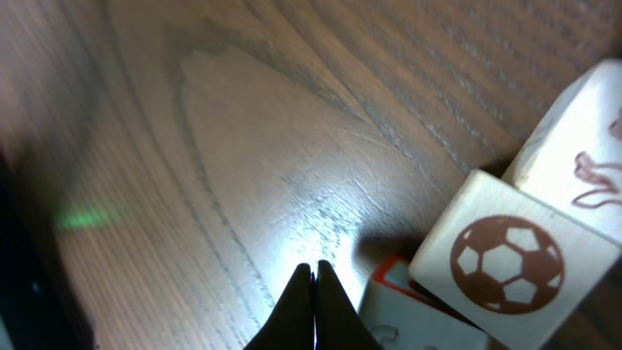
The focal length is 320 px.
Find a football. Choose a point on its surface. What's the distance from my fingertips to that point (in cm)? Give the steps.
Where the fingertips would meet: pixel (307, 289), depth ≈ 9.5 cm
Football: pixel (506, 258), depth ≈ 6.7 cm
Ahead = object depth - fingertip depth = 6.7 - 9.5 = -2.8 cm
Right of the fingertips ≈ 4.3 cm
Down from the fingertips ≈ -1.7 cm
Straight-line distance = √(ahead² + right² + down²) = √((-2.8)² + 4.3² + (-1.7)²) = 5.4 cm
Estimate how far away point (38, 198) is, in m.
0.206
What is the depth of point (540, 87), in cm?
8.9
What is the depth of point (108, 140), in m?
0.174
